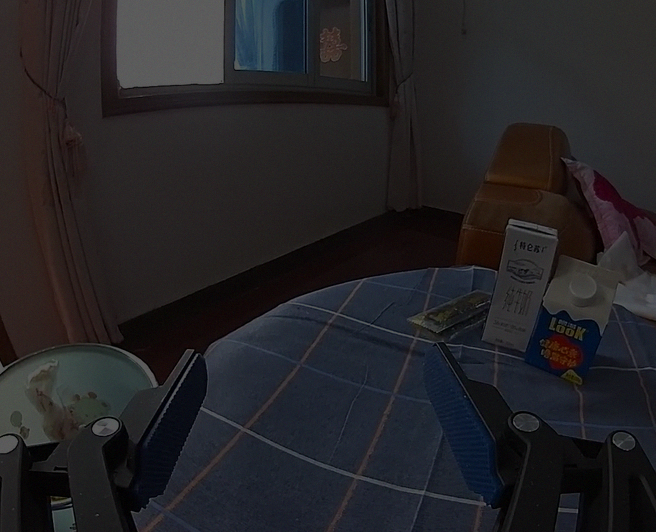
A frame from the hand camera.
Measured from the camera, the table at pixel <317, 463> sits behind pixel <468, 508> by 40 millimetres.
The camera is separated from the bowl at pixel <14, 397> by 285 millimetres.
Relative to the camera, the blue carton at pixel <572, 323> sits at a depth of 294 millimetres.
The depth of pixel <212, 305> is 1582 millimetres.
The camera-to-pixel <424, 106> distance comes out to 2410 millimetres.
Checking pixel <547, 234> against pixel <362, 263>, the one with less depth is pixel <547, 234>.
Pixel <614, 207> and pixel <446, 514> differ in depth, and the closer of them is pixel <446, 514>.
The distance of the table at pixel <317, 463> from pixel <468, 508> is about 112 millimetres.
